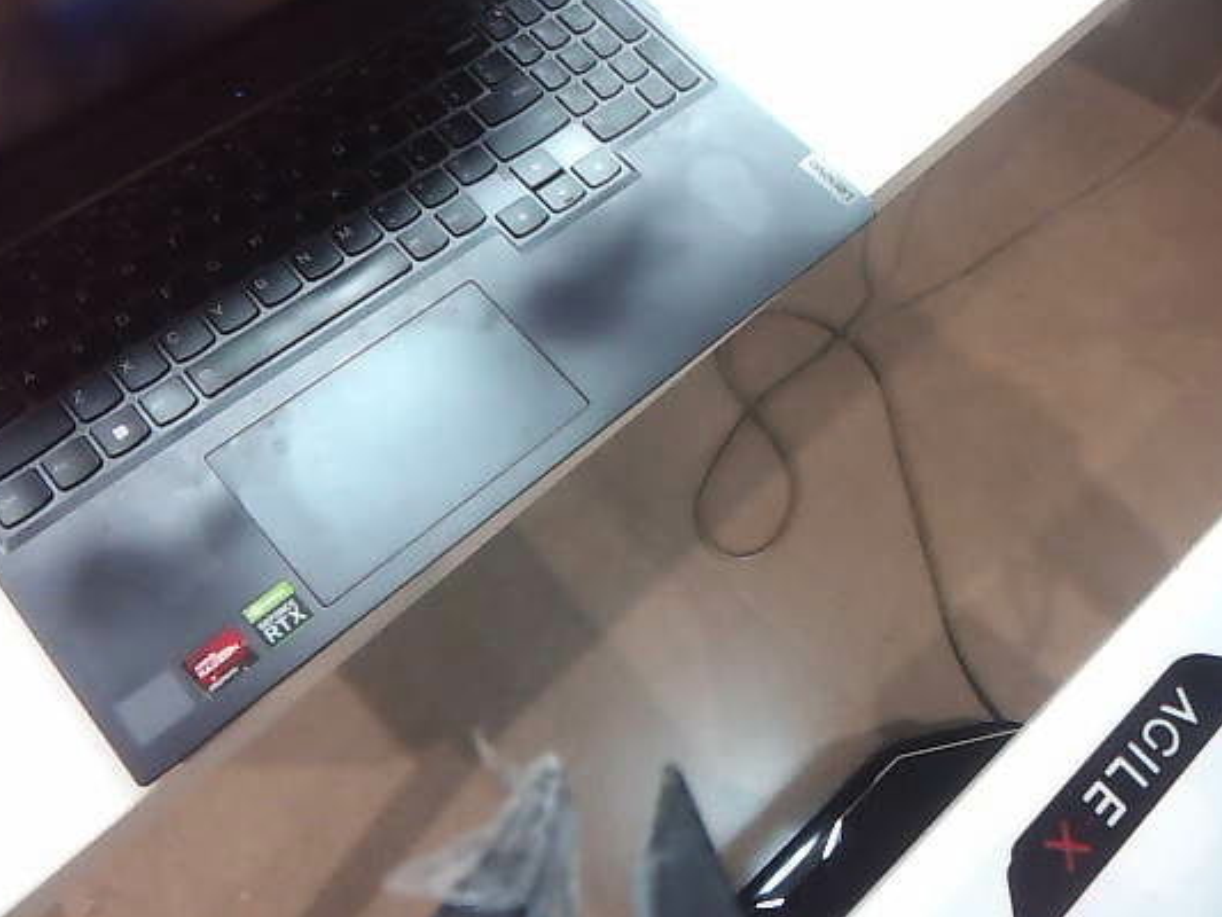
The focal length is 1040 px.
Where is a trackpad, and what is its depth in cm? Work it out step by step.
Pixel: (381, 448)
Opposite edges: (267, 532), (522, 337)
Span in the image = √((522 - 267)² + (532 - 337)²) = 321 px
Real span ≈ 11.7 cm
Distance = focal length × real span / span in the image = 1040 × 11.7 / 321 = 37.9 cm
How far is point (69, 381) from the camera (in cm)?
38.9
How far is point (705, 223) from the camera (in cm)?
44.8
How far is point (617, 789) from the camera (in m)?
1.057
